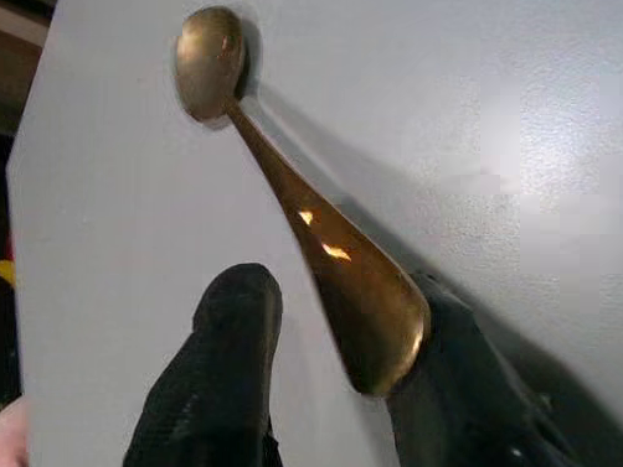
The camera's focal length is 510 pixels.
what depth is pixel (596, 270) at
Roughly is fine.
about 8 cm
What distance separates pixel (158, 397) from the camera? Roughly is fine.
about 7 cm
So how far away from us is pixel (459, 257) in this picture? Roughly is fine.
about 10 cm
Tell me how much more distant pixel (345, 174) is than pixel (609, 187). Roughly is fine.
about 4 cm
